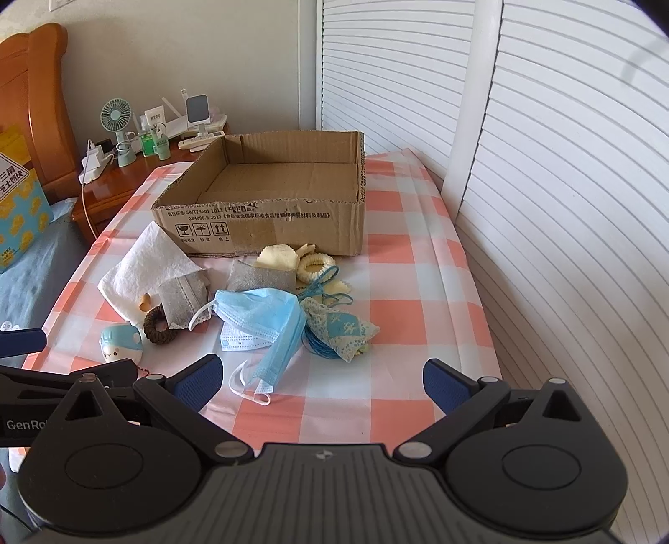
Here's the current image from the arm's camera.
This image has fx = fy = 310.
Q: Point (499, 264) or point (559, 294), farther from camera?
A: point (499, 264)
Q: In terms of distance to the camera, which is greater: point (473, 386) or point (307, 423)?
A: point (307, 423)
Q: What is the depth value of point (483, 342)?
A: around 28.7 cm
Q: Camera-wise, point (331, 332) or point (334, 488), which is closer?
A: point (334, 488)
